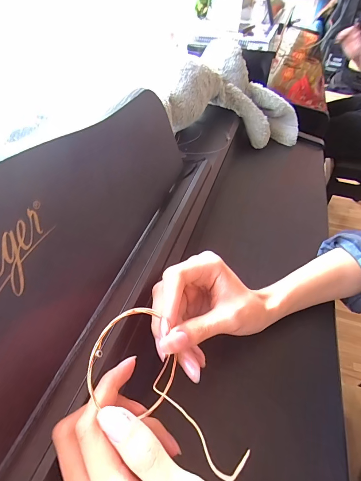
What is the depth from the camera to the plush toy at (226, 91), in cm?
53.9
